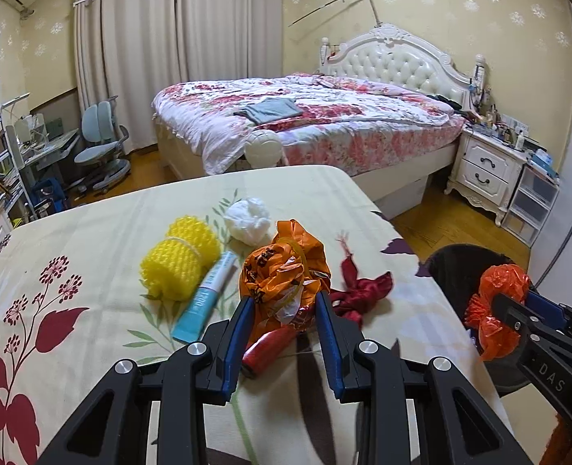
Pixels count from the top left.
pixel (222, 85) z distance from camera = 176.1 centimetres
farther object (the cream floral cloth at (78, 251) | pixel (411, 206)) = pixel (411, 206)
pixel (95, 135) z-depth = 172.1 centimetres
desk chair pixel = (99, 149)
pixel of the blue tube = (207, 297)
